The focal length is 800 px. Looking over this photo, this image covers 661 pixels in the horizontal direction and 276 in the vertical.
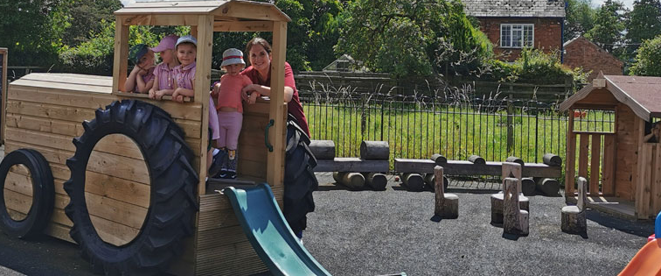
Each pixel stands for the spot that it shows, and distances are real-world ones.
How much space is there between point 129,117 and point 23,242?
2.24 meters

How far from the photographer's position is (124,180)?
6535mm

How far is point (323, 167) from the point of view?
1248cm

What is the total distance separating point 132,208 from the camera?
6468 mm

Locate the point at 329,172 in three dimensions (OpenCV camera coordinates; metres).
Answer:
(-0.03, 0.56, 13.20)

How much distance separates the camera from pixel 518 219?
9282 mm

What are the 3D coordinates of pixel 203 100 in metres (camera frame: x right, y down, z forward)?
(-1.02, -0.30, 6.34)

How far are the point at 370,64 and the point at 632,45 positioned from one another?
50137 mm

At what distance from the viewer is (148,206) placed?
20.8ft

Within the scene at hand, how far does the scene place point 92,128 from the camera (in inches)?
265

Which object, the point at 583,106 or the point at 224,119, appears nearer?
the point at 224,119

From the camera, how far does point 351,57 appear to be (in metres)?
28.2

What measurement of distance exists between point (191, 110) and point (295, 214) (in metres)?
1.48

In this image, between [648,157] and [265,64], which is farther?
[648,157]

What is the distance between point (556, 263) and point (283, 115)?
9.92ft

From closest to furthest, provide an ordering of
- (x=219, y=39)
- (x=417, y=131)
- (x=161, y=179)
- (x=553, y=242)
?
1. (x=161, y=179)
2. (x=553, y=242)
3. (x=417, y=131)
4. (x=219, y=39)

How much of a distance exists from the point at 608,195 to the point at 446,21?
50.1 ft

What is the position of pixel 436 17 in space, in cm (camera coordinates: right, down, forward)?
(343, -392, 2638)

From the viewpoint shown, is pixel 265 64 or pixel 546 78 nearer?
pixel 265 64

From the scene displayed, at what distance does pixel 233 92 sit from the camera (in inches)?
277

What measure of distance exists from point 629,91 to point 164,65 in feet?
21.7

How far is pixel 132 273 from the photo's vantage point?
6330mm

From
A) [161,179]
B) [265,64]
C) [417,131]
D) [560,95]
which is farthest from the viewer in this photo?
[560,95]
